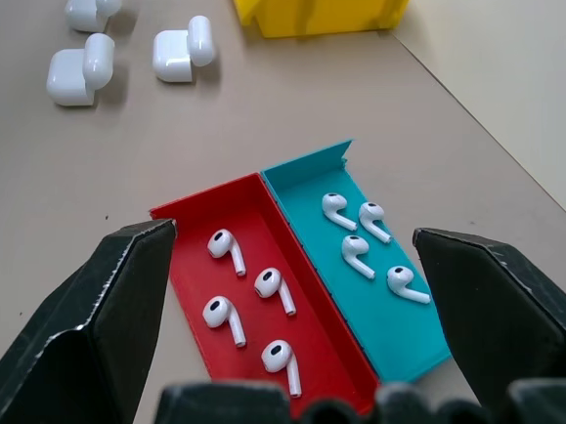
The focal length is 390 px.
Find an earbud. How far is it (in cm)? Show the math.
Location: (278, 356)
Endpoints: (271, 343), (297, 396)
Span in pixels = sqrt((297 - 271)^2 + (396 - 343)^2) = 59 px
Actual span: about 2.9 cm
Distance = focal length * actual span / span in pixels = 390 * 2.9 / 59 = 19.2 cm
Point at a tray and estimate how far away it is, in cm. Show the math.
Location: (334, 367)
Endpoints: (199, 346), (318, 277)
Span in pixels = sqrt((318 - 199)^2 + (346 - 277)^2) = 138 px
Actual span: about 7.5 cm
Distance = focal length * actual span / span in pixels = 390 * 7.5 / 138 = 21.2 cm
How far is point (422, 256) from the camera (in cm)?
10.1
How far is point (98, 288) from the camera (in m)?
0.063
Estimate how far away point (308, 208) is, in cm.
26.3
